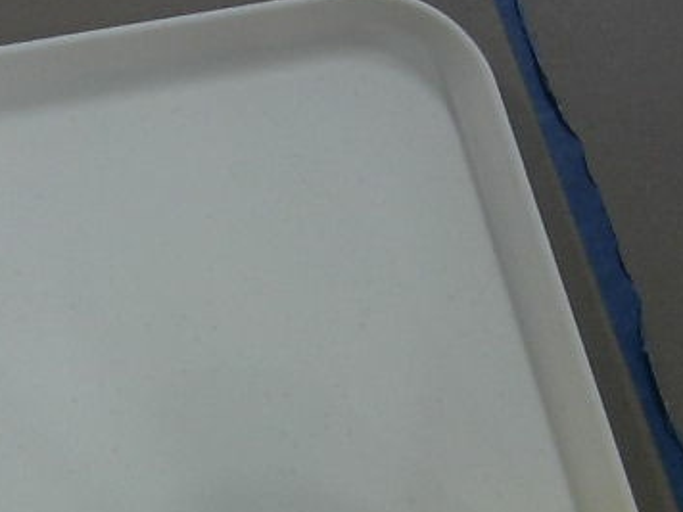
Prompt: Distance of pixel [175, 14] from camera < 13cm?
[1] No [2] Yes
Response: [1]

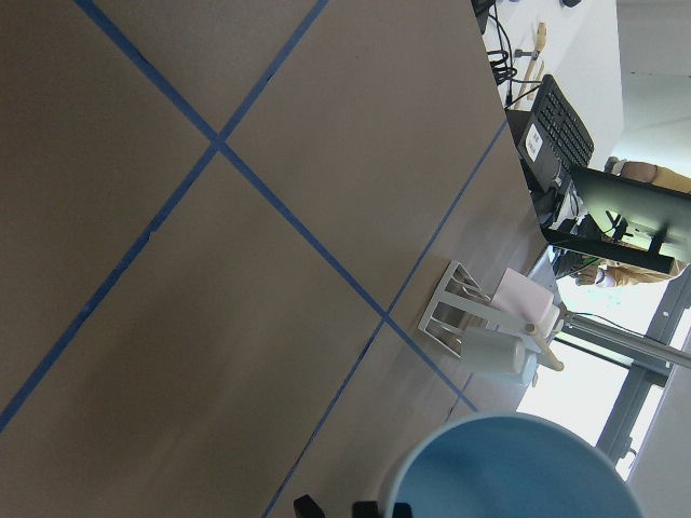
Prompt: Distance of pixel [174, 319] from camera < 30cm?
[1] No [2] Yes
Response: [1]

